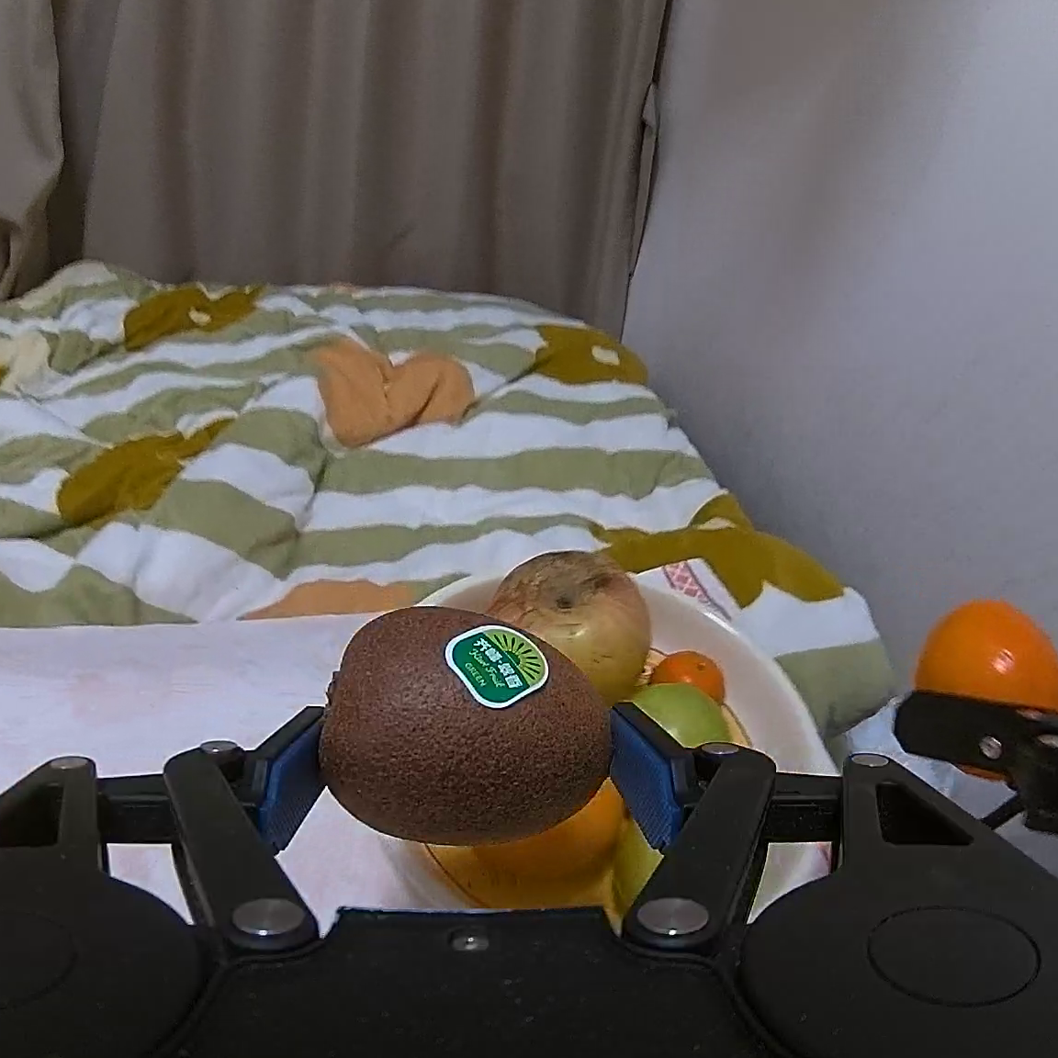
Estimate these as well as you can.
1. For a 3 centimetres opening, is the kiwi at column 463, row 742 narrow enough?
No
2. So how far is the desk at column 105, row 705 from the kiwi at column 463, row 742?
About 22.6 centimetres
